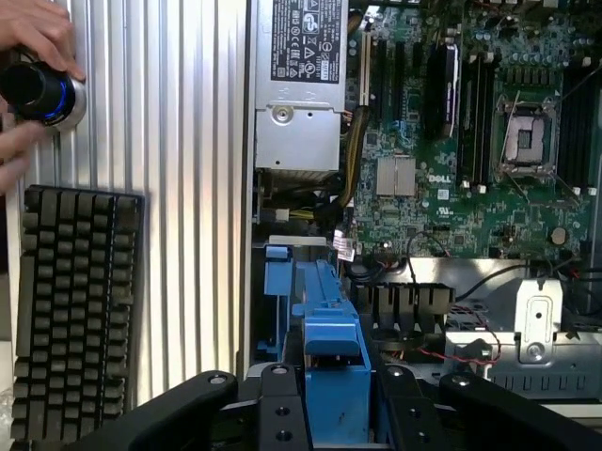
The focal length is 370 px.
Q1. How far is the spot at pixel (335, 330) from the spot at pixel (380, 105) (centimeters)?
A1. 34.9

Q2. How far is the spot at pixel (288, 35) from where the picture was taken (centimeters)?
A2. 26.9

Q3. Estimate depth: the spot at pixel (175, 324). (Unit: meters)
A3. 0.447

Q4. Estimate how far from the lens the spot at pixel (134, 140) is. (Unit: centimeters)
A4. 43.1

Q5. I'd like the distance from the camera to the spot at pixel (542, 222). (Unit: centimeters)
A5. 44.4

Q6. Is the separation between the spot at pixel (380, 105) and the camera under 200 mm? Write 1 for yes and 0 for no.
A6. 0

